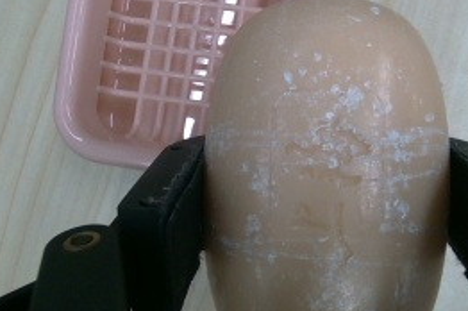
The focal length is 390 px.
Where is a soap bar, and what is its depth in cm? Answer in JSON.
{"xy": [327, 131], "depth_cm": 7.4}
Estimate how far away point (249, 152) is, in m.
0.076
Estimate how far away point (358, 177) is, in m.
0.074
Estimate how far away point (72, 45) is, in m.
0.138
